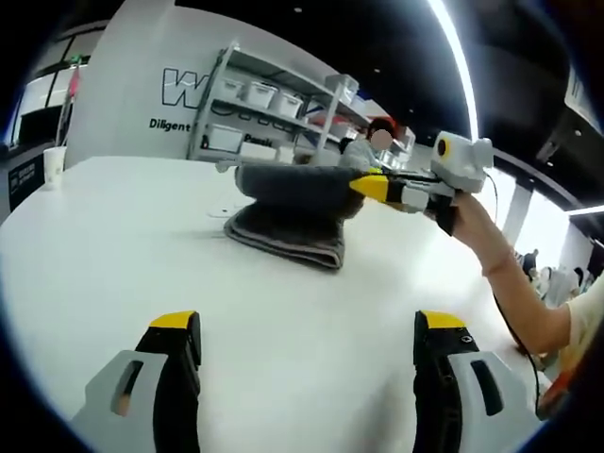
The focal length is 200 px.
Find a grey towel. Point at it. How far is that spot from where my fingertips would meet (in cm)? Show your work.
Where the fingertips would meet: at (301, 303), depth ~ 12.4 cm
Grey towel: at (294, 221), depth ~ 29.5 cm
Forward = object depth - fingertip depth = 29.5 - 12.4 = 17.1 cm
Right of the fingertips ~ -1.3 cm
Down from the fingertips ~ -5.8 cm
Distance = sqrt(forward**2 + right**2 + down**2) = sqrt(17.1**2 + (-1.3)**2 + (-5.8)**2) = 18.1 cm
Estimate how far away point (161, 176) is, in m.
0.419
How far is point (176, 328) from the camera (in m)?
0.076
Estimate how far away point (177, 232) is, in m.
0.218
